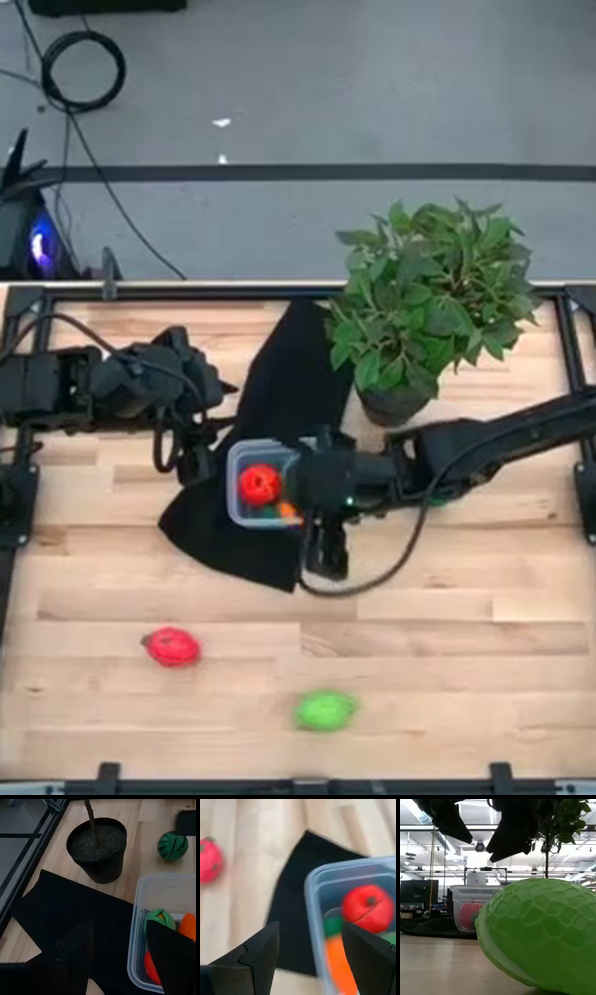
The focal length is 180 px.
<question>How far back from the lens is the dark green striped ball at pixel (172,845)?</question>
<answer>362 mm</answer>
<question>Could you estimate how far the cloth at pixel (76,908) is from the camera?</question>
<answer>389 mm</answer>
<question>Need to know if point (156,830) is further from the camera than point (65,809).</question>
<answer>No</answer>
<question>How far does the camera sit from point (138,837)?</question>
<answer>470 mm</answer>
<question>Measure the straight-line distance from the cloth at pixel (76,908) to point (39,887).</question>
<answer>121 mm</answer>
<question>What is the depth value of point (30,877)?</question>
<answer>470 mm</answer>
<question>Range to point (39,887)?</question>
<answer>440 mm</answer>
<question>Point (193,915) further away than point (94,899)?</question>
<answer>No</answer>
